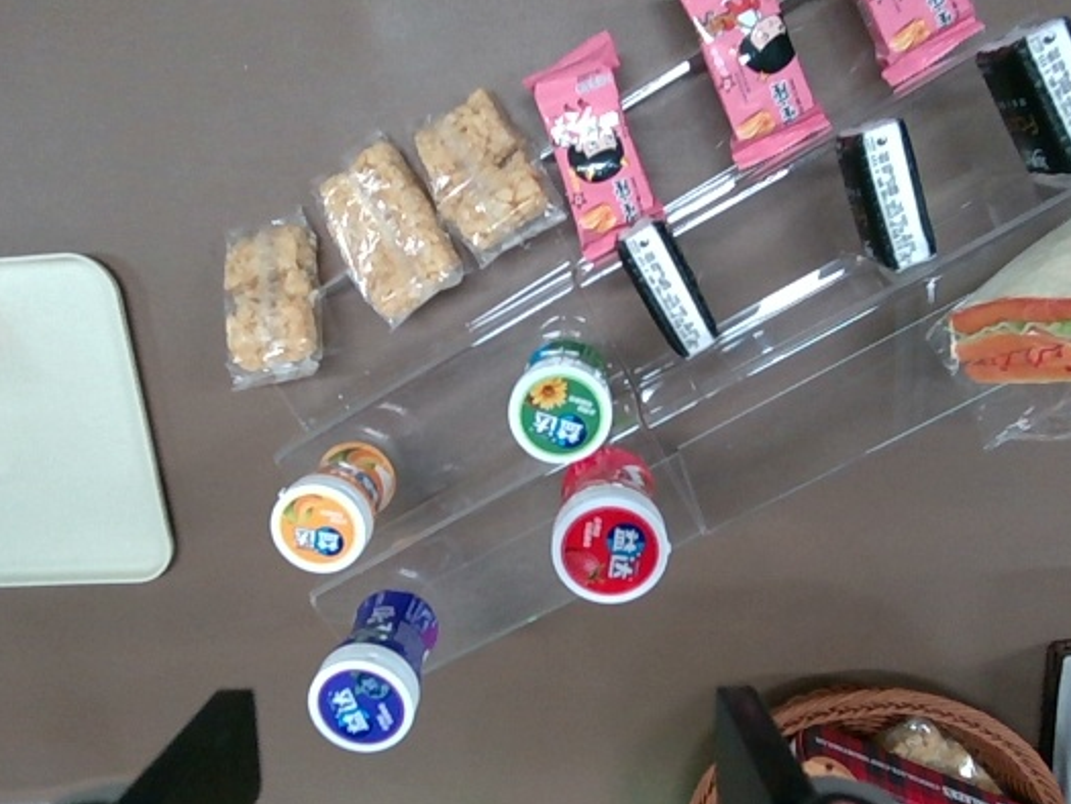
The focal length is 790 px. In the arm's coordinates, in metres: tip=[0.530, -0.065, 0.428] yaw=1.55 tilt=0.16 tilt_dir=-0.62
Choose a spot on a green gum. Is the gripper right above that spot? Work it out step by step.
Green gum: pixel (559, 411)
Where the gripper would land: (574, 394)
Offset right in the picture ≈ -0.008 m
Offset up in the picture ≈ -0.009 m
Picture right, in the arm's axes = (cos(yaw), sin(yaw)) = (cos(1.55), sin(1.55)) = (0.021, 1.000)
Picture up, in the arm's axes = (-sin(yaw), cos(yaw)) = (-1.000, 0.021)
Move = offset right × picture right + offset up × picture up = -0.008 × (0.021, 1.000) + (-0.009) × (-1.000, 0.021) = (0.009, -0.008) m
New position = tip + move = (0.530, -0.065) + (0.009, -0.008) = (0.539, -0.073) m
Distance to move = √(0.009² + (-0.008)²) = 0.012 m
Lined up (within 0.02 m)? 0.012 < 0.02, so yes
